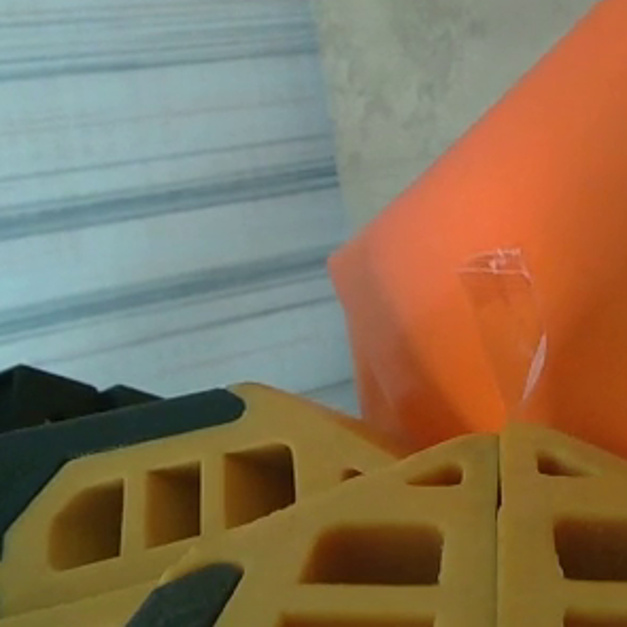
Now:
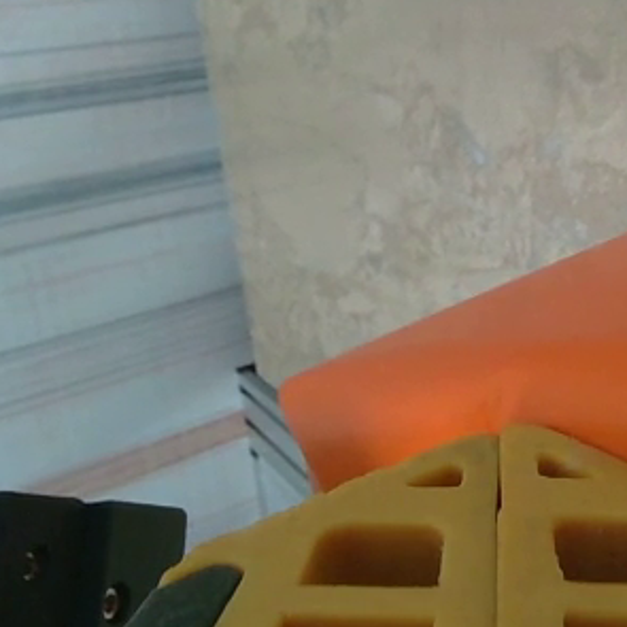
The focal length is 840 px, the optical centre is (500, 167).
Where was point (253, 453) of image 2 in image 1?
hidden
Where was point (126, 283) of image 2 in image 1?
[265, 368]
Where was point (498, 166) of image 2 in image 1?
hidden
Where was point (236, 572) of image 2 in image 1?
on the gripper
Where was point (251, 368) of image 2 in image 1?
hidden
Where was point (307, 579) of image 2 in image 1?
on the gripper
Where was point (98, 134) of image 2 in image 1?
[243, 228]
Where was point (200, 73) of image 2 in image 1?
[330, 170]
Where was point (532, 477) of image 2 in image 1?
on the gripper
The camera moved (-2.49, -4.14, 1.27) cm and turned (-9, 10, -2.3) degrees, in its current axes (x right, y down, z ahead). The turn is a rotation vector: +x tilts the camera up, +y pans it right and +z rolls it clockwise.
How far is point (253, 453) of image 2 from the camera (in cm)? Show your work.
Match in image 1: hidden, so can't triangulate
Depth by eye ≈ 72.4 cm
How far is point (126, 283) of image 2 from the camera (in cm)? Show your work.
Match in image 1: (265, 368)
Lens distortion: small
Without the rotation = (265, 368) rotated by (9, -10, 2.3) degrees = (99, 228)
Parallax in y = 228 - 283 = -55 px
Pixels from centre = 228 - 167 = 61 px
Depth = (focal length * move down - pixels from centre * move ahead) / parallax = (840 * (-4.14) - 61 * 1.27) / (-55) = (-3477.6 - 77.47) / (-55) = -3555.07 / (-55) = 64.6 cm
